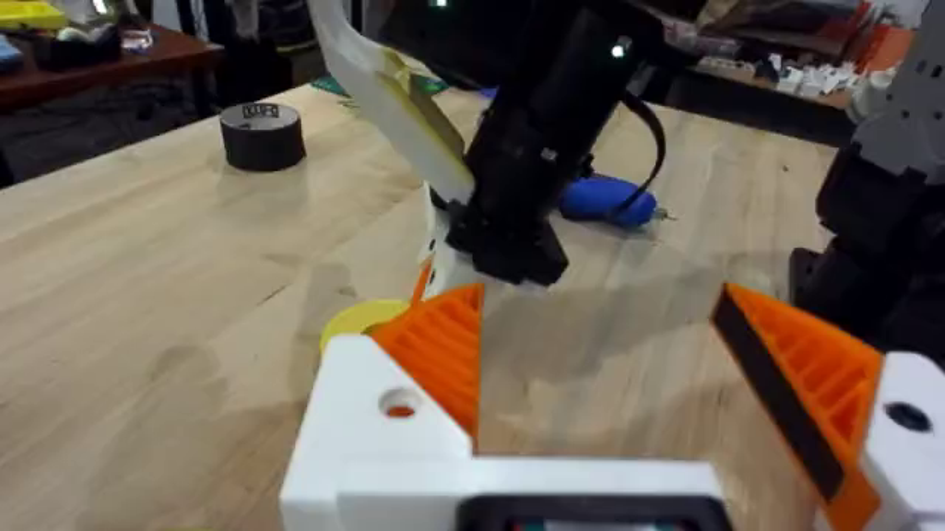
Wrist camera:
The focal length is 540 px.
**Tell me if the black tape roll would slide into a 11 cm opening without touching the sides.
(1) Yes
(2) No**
(1) Yes

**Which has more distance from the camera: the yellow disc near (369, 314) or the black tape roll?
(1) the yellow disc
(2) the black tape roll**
(2) the black tape roll

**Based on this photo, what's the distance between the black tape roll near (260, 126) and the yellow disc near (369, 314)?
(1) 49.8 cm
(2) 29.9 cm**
(2) 29.9 cm

